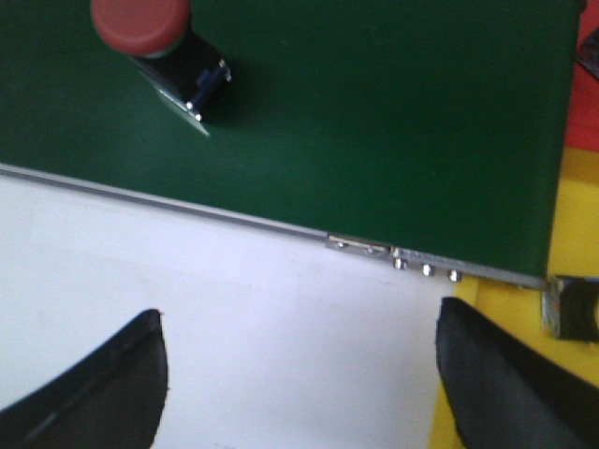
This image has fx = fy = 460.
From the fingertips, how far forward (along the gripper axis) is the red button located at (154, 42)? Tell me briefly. Around 9.0cm to go.
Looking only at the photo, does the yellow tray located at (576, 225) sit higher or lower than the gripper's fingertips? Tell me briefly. In the photo, the yellow tray located at (576, 225) appears higher than the gripper's fingertips.
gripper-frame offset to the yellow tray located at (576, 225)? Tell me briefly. It's 17.5cm right, 4.1cm down and 18.1cm forward in the gripper's frame.
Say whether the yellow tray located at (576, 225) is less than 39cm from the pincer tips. yes
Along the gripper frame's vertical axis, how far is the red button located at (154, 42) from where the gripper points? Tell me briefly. Approximately 7.0cm up.
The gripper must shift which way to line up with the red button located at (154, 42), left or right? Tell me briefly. Left, as far as I can tell.
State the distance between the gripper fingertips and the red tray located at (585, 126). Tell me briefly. It's 28.3cm.
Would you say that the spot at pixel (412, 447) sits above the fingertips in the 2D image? No.
